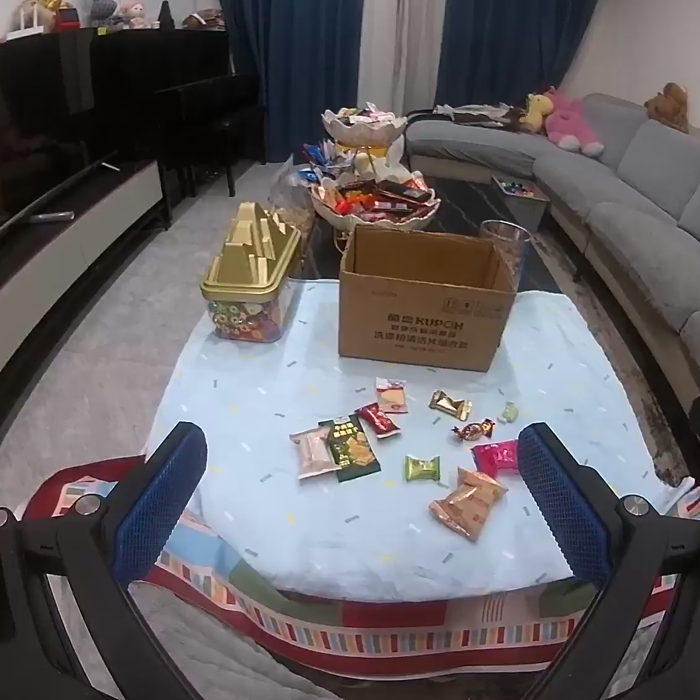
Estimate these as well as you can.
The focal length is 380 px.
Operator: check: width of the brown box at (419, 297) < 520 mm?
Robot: yes
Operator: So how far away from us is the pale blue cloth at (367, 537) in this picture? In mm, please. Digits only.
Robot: 363
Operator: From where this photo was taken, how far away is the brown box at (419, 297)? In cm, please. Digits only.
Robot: 48.7
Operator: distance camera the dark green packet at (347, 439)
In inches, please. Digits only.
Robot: 17.8
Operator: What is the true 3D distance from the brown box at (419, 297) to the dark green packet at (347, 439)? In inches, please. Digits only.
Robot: 7.9
